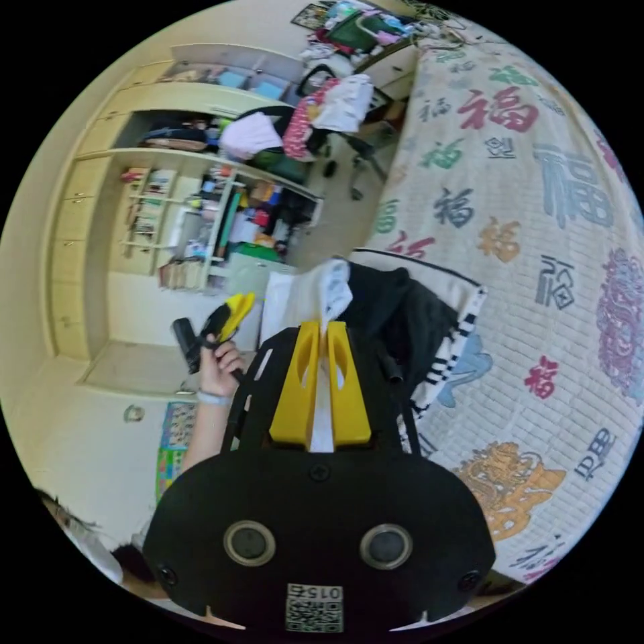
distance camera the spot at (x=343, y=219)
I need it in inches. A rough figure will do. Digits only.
49

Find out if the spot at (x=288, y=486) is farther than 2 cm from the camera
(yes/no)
yes

